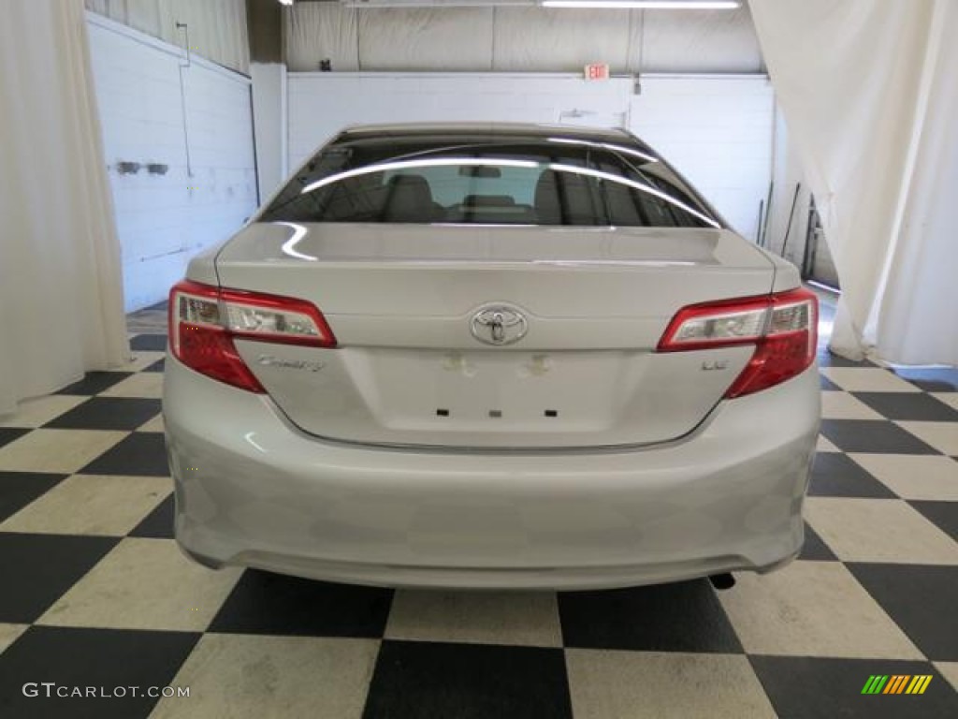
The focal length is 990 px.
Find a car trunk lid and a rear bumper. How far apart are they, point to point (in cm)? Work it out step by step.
Car trunk lid: pixel (457, 357), depth: about 264.2 cm
Rear bumper: pixel (489, 497), depth: about 260.8 cm
Gap across the image: about 38.1 cm
Depth gap = 264.2 - 260.8 = 3.4 cm
Straight-line distance = sqrt(gap across the image^2 + depth gap^2) = sqrt(38.1^2 + 3.4^2) = 38.3 cm
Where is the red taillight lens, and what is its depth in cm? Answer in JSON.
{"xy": [241, 320], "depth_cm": 269.9}
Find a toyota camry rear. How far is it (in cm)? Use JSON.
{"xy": [489, 369], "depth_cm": 264.3}
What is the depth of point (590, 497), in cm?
261.1
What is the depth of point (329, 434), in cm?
268.0
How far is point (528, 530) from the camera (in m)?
2.635
